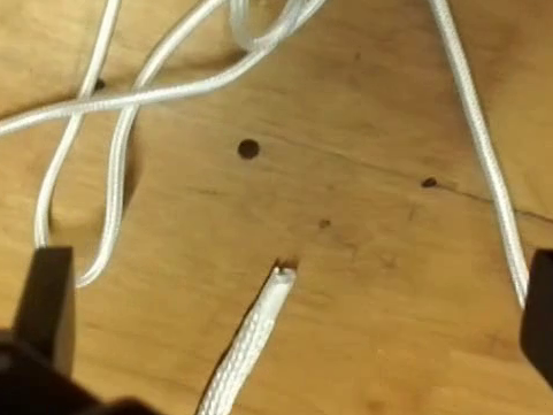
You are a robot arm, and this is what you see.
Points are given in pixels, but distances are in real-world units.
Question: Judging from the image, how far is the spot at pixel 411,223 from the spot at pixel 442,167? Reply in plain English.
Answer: 0.029m or so.

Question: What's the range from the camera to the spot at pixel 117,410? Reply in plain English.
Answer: Depth: 0.096m.

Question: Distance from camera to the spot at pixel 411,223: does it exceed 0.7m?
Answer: No.

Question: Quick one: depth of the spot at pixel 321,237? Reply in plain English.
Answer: I'd say 0.384m.

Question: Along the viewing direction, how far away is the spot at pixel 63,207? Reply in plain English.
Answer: That's 0.373m.

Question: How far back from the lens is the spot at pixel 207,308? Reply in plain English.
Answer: It's about 0.400m away.

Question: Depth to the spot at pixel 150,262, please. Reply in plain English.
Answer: Close to 0.388m.

